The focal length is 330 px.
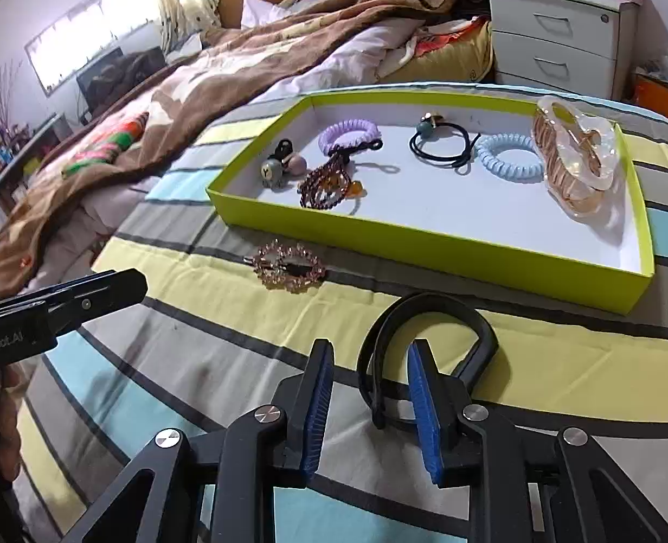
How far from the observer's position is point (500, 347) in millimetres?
134

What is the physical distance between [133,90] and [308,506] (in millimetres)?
1990

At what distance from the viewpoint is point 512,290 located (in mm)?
149

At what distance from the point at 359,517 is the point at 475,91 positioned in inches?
14.12

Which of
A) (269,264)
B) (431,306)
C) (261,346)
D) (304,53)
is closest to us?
(431,306)

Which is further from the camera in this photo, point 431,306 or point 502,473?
point 431,306

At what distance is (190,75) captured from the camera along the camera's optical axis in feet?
3.012

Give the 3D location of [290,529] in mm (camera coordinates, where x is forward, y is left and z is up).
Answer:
(111, 22, -110)

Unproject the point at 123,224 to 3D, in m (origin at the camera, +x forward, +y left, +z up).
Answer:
(0.315, 0.236, 0.050)

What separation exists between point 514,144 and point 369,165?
0.112 m

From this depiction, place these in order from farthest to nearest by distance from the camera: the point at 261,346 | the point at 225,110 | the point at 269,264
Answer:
the point at 225,110
the point at 269,264
the point at 261,346

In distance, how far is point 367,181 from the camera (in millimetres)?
227

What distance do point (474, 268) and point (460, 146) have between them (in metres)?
0.126

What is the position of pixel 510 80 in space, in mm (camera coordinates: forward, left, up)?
(790, -522, 586)

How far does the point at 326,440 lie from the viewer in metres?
0.133

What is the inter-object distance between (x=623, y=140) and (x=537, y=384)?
6.84 inches

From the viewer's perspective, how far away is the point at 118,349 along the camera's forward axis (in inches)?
8.01

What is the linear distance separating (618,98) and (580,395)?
1.048 meters

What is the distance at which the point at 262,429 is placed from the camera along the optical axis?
0.075 meters

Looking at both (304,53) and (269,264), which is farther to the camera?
(304,53)

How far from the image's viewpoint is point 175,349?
0.188 meters

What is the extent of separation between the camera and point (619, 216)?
0.147 m

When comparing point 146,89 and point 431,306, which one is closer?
point 431,306
